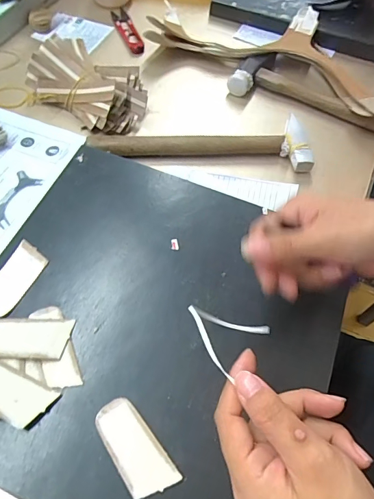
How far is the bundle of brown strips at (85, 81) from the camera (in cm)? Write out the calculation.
Endpoints: (30, 57), (145, 114)
True size ≈ 15.6 cm
Apparent size = √((145 - 30)² + (114 - 57)²) = 128 px
Focal length ≈ 380 px
Depth = focal length × true size / apparent size = 380 × 15.6 / 128 = 46.3 cm
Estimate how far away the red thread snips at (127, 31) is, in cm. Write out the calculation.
Endpoints: (115, 11), (139, 55)
True size ≈ 7.4 cm
Apparent size = √((139 - 115)² + (55 - 11)²) = 50 px
Depth = focal length × true size / apparent size = 380 × 7.4 / 50 = 56.2 cm
